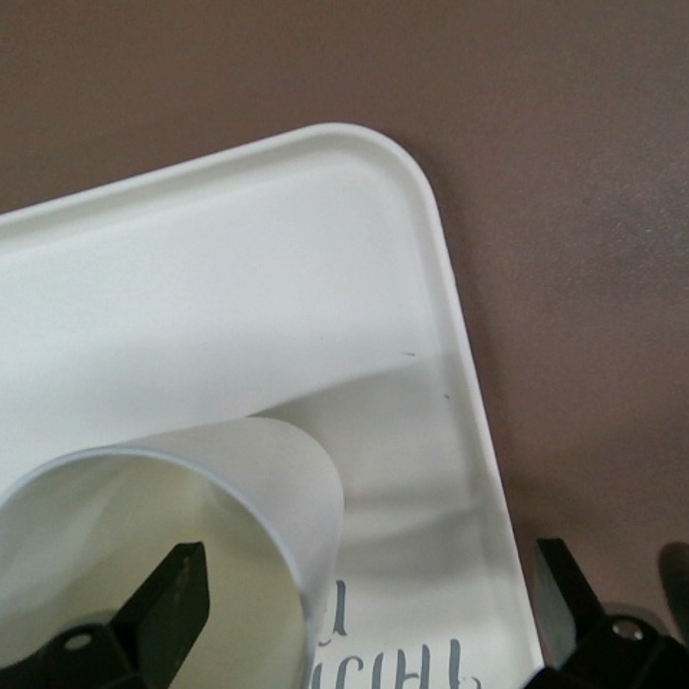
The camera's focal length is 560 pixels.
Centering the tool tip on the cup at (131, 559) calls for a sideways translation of 71 millimetres left.
